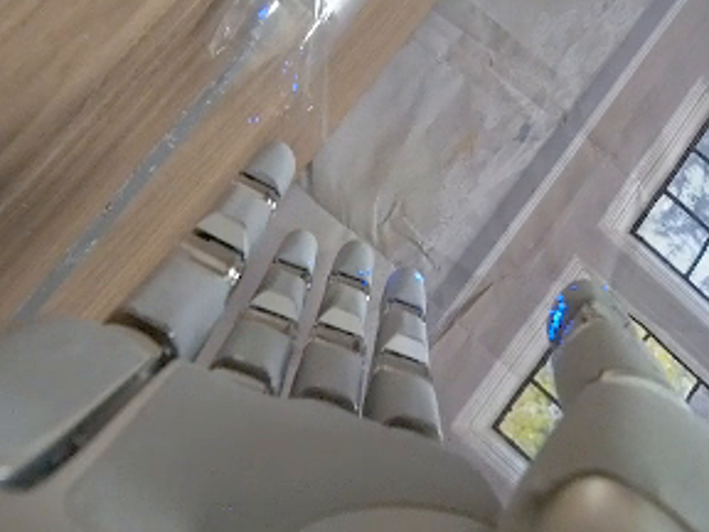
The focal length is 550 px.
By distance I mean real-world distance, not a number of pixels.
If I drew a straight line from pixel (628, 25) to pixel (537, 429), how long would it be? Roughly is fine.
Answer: 0.41 meters or so.
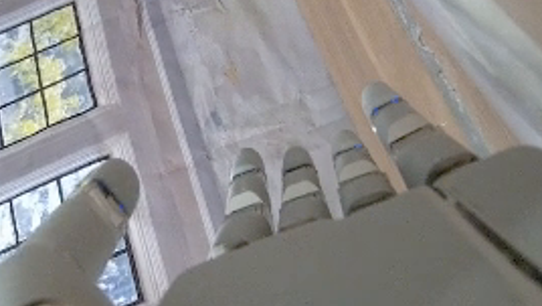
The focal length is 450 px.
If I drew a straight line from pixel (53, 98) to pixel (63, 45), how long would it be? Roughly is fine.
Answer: 0.07 meters or so.
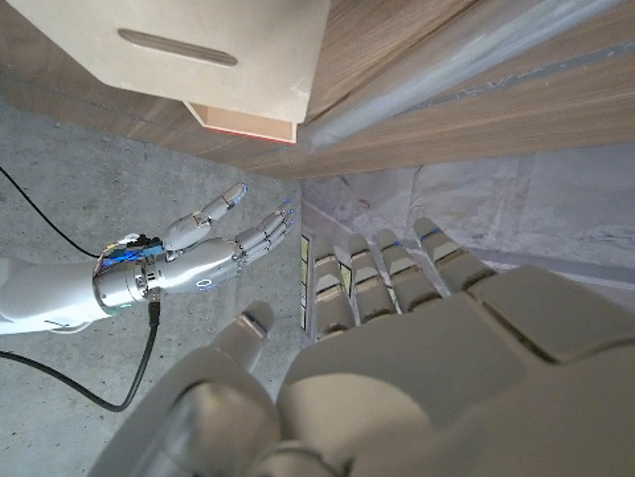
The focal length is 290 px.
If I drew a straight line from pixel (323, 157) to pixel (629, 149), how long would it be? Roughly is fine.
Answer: 0.58 meters or so.
